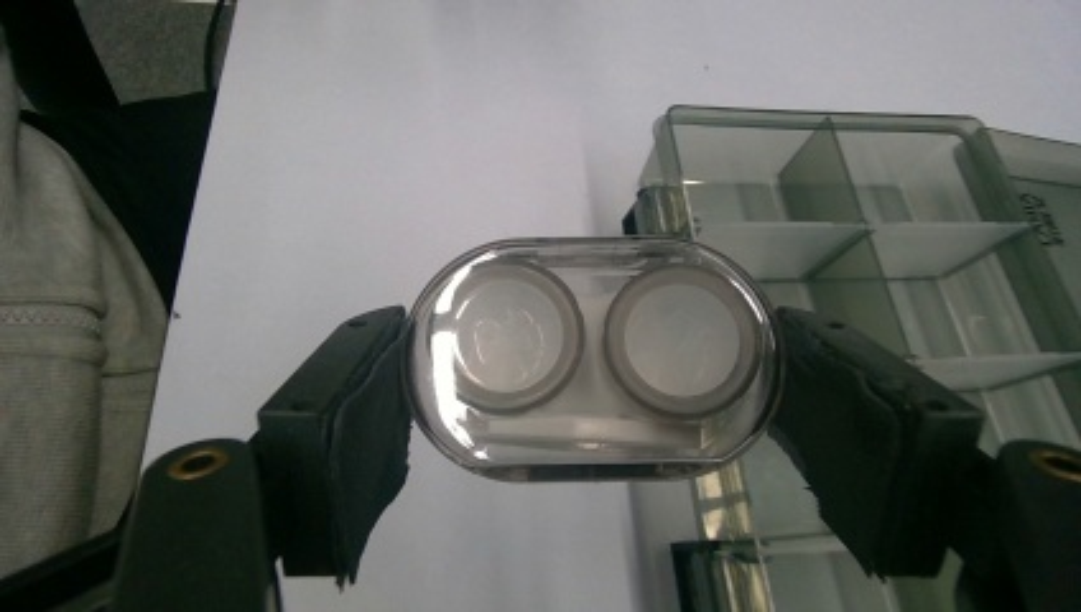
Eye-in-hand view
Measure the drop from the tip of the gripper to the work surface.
0.084 m
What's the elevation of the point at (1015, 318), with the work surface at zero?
0.022 m
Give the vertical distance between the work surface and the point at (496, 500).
0.000 m
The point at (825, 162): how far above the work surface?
0.035 m
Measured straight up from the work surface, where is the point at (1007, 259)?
0.030 m
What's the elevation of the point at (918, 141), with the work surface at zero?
0.033 m
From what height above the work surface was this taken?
0.188 m
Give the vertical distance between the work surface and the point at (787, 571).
0.000 m
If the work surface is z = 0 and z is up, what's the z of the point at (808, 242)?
0.032 m
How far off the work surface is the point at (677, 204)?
0.040 m
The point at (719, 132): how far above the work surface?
0.033 m
